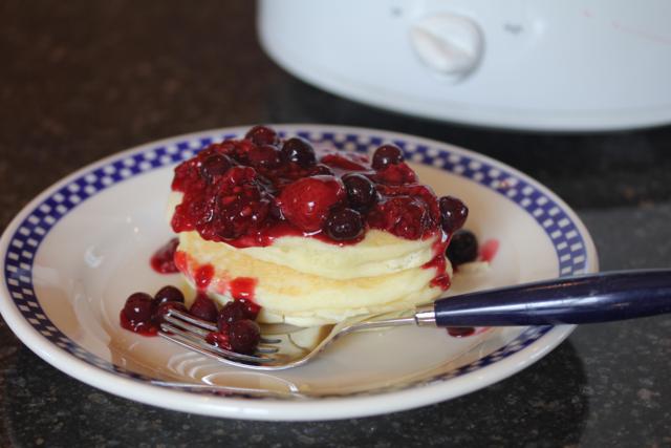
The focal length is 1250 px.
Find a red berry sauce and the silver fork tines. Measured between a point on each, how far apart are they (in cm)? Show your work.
Red berry sauce: pixel (305, 195), depth ~ 45.7 cm
Silver fork tines: pixel (198, 343), depth ~ 46.3 cm
Offset across the image ~ 6.7 cm
Depth offset = 46.3 - 45.7 = 0.6 cm
Straight-line distance = sqrt(offset across the image**2 + depth offset**2) = sqrt(6.7**2 + 0.6**2) = 6.7 cm
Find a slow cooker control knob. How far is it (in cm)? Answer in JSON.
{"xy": [448, 44], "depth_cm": 56.4}
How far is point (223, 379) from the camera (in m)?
0.448
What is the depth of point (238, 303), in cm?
47.7
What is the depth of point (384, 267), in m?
0.478
